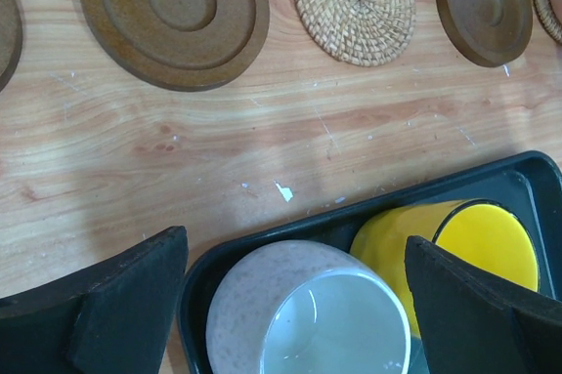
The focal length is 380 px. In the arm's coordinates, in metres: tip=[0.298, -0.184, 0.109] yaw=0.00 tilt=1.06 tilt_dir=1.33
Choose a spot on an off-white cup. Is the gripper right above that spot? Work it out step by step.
Off-white cup: at (308, 331)
Going straight down, the gripper lands at: (243, 241)
Offset right in the image ≈ 0.048 m
Offset up in the image ≈ -0.055 m
Image right, in the arm's axes = (cos(yaw), sin(yaw)) = (cos(0.00), sin(0.00)) = (1.000, 0.000)
Image up, in the arm's axes = (-sin(yaw), cos(yaw)) = (0.000, 1.000)
Move = offset right * image right + offset up * image up = 0.048 * (1.000, 0.000) + (-0.055) * (0.000, 1.000) = (0.048, -0.055) m
Goal = tip + move = (0.298, -0.184) + (0.048, -0.055) = (0.346, -0.239) m
Distance to move = sqrt(0.048^2 + (-0.055)^2) = 0.073 m
Lined up (within 0.02 m)? 0.073 >= 0.02, so no
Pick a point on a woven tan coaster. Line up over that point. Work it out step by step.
Woven tan coaster: at (354, 0)
Going straight down, the gripper lands at: (243, 241)
Offset right in the image ≈ 0.079 m
Offset up in the image ≈ 0.180 m
Image right, in the arm's axes = (cos(yaw), sin(yaw)) = (cos(0.00), sin(0.00)) = (1.000, 0.000)
Image up, in the arm's axes = (-sin(yaw), cos(yaw)) = (0.000, 1.000)
Move = offset right * image right + offset up * image up = 0.079 * (1.000, 0.000) + 0.180 * (0.000, 1.000) = (0.079, 0.180) m
Goal = tip + move = (0.298, -0.184) + (0.079, 0.180) = (0.377, -0.004) m
Distance to move = sqrt(0.079^2 + 0.180^2) = 0.197 m
Lined up before the move (within 0.02 m)? 0.197 >= 0.02, so no
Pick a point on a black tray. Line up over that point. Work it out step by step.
Black tray: at (526, 181)
Going straight down, the gripper lands at: (243, 241)
Offset right in the image ≈ 0.272 m
Offset up in the image ≈ 0.063 m
Image right, in the arm's axes = (cos(yaw), sin(yaw)) = (cos(0.00), sin(0.00)) = (1.000, 0.000)
Image up, in the arm's axes = (-sin(yaw), cos(yaw)) = (0.000, 1.000)
Move = offset right * image right + offset up * image up = 0.272 * (1.000, 0.000) + 0.063 * (0.000, 1.000) = (0.272, 0.063) m
Goal = tip + move = (0.298, -0.184) + (0.272, 0.063) = (0.570, -0.121) m
Distance to move = sqrt(0.272^2 + 0.063^2) = 0.279 m
Lined up before the move (within 0.02 m)? 0.279 >= 0.02, so no
